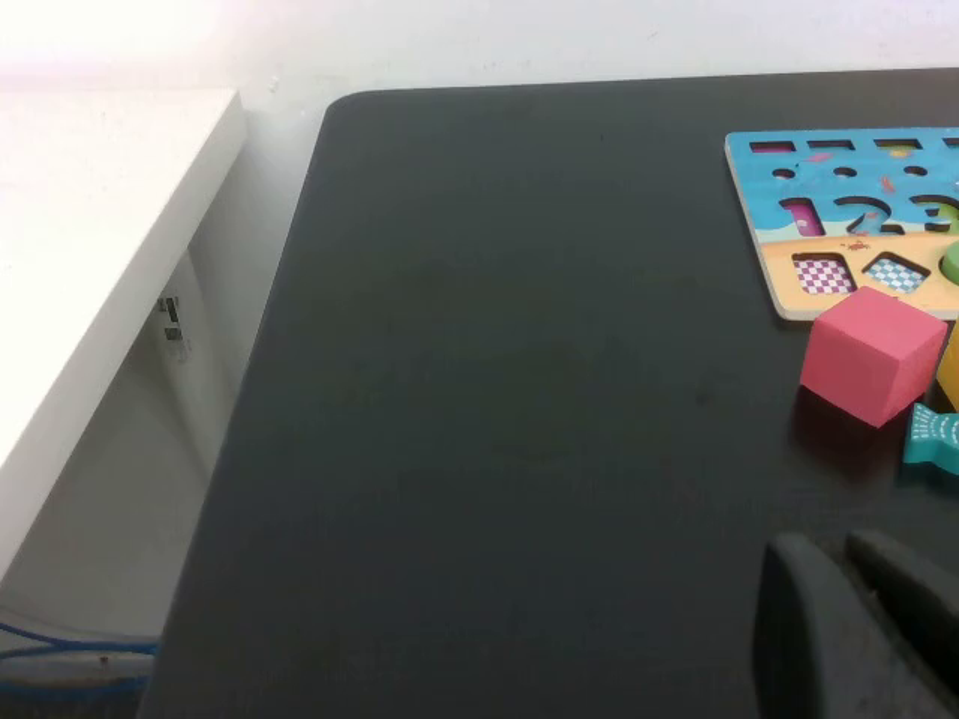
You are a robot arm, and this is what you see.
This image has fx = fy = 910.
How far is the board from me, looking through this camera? 0.488 m
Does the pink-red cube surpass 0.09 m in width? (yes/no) no
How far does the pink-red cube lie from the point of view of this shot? 0.365 m
